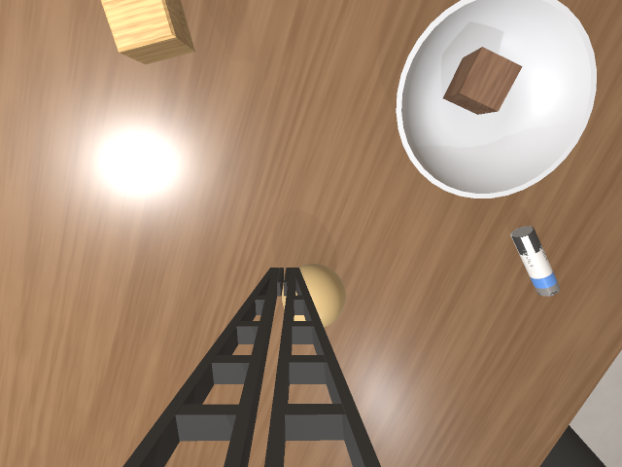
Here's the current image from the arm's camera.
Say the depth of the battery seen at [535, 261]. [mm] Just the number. 224
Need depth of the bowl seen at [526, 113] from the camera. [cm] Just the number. 20.8
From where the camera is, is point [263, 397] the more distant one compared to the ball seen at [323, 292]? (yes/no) yes
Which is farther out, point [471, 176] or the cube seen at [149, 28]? point [471, 176]
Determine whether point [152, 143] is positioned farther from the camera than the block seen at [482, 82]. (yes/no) yes
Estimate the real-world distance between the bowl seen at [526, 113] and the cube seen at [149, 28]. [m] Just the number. 0.222
